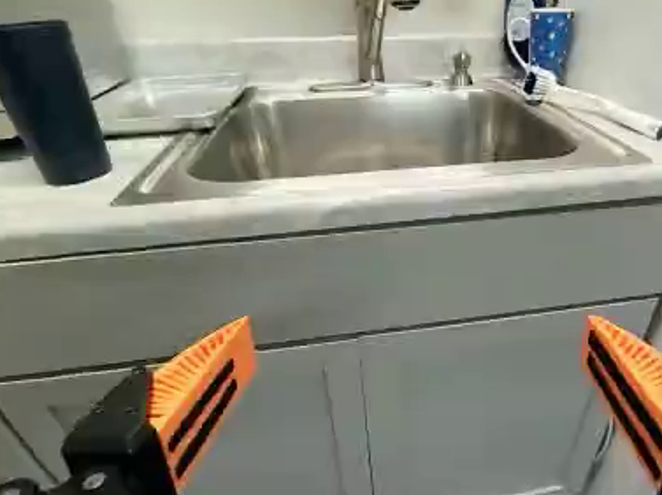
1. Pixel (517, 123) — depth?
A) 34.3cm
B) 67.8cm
B
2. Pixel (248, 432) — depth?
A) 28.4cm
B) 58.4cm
B
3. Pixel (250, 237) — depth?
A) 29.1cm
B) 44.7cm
B
